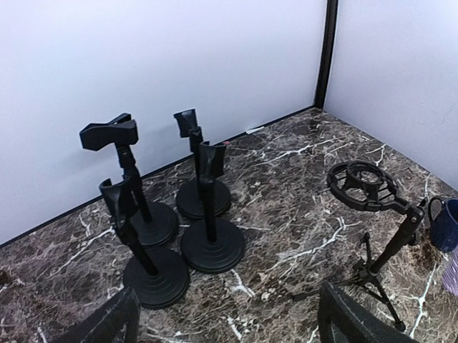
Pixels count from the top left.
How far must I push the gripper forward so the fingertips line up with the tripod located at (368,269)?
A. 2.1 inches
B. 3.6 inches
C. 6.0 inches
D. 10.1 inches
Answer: C
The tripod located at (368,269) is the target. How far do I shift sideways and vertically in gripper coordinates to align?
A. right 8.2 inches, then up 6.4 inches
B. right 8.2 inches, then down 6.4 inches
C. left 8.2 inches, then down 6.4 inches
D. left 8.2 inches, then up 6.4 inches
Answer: B
